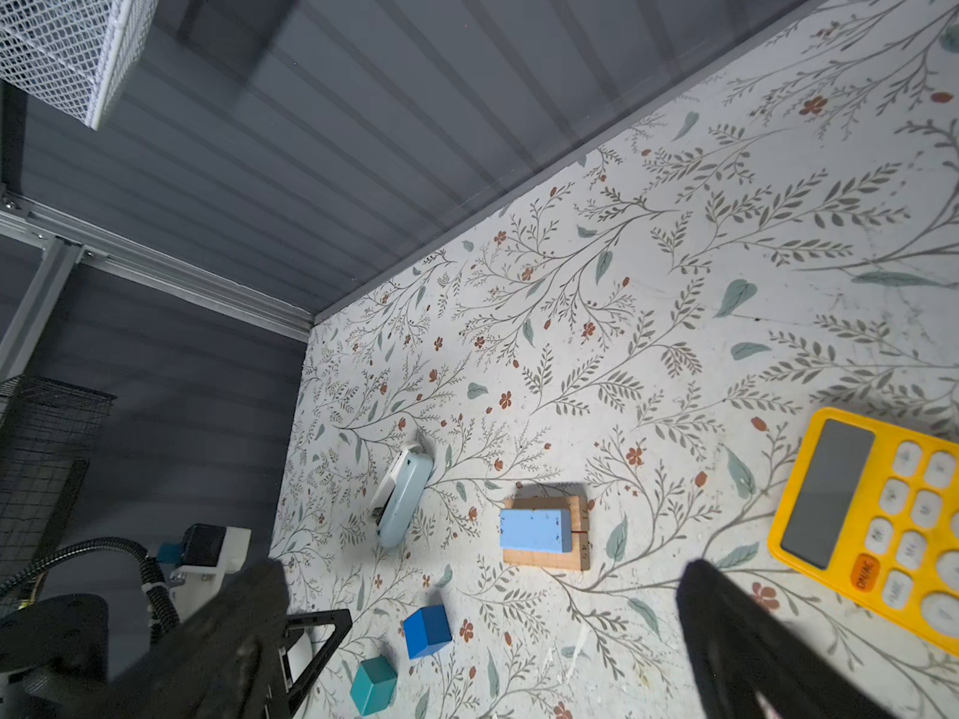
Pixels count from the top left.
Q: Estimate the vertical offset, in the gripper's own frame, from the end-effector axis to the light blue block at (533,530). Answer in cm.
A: Move 17.4 cm down.
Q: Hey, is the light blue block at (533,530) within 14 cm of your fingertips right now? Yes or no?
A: no
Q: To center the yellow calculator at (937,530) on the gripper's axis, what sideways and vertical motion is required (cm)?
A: Shift 21.7 cm right and 6.9 cm down.
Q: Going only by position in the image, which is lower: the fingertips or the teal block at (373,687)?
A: The teal block at (373,687) is lower in the image.
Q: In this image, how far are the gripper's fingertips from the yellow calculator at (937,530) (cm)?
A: Looks like 23.8 cm.
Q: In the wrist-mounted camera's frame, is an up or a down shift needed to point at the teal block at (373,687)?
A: Down, in the image.
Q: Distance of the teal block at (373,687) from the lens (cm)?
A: Close to 38.6 cm.
